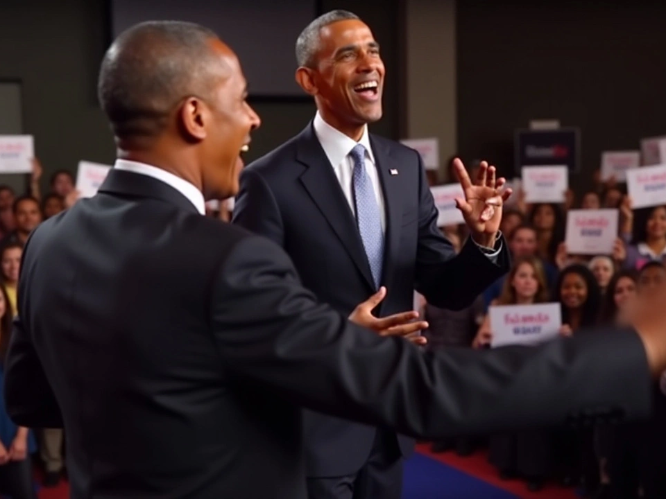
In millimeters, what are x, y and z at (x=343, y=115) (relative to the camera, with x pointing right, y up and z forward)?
(24, 299, 2055)

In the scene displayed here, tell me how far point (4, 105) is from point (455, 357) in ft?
27.1

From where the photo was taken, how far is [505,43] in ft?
32.4

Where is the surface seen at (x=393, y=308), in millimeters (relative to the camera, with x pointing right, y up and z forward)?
(134, -132, 2051)

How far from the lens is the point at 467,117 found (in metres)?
9.81

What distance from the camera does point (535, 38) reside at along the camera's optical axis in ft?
32.7

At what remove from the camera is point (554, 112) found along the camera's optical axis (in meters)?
10.1

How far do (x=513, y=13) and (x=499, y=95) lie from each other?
0.89 meters

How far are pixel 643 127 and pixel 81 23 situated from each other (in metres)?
6.11

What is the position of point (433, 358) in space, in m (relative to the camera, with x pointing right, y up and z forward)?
(0.12, -0.13, 1.10)

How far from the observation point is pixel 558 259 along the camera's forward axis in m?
5.76

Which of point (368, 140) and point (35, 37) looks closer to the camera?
point (368, 140)

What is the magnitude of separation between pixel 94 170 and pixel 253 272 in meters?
5.00

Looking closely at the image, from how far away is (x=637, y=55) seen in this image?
402 inches

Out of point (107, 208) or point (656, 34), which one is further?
point (656, 34)

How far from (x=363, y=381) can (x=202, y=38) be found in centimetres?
49

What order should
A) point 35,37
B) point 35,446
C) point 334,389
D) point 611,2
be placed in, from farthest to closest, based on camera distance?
1. point 611,2
2. point 35,37
3. point 35,446
4. point 334,389

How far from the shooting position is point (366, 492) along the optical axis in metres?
2.04

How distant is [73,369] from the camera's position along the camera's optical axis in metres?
1.20

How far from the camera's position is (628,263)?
17.4 ft

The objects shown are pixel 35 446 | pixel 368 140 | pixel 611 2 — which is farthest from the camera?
pixel 611 2

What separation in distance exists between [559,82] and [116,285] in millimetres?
9536

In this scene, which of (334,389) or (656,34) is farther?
(656,34)
